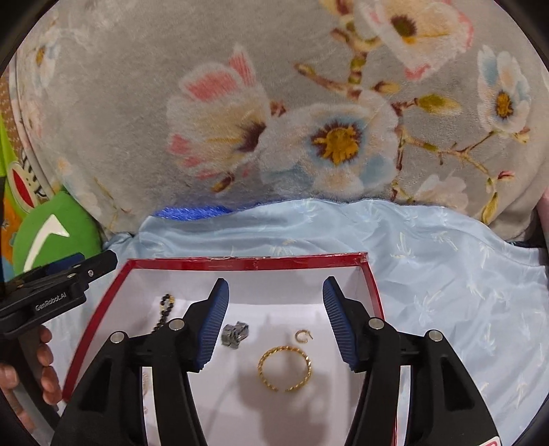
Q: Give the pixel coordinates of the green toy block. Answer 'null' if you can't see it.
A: null
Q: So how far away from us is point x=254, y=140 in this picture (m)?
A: 0.280
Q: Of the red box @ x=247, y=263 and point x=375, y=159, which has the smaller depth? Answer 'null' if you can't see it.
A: red box @ x=247, y=263
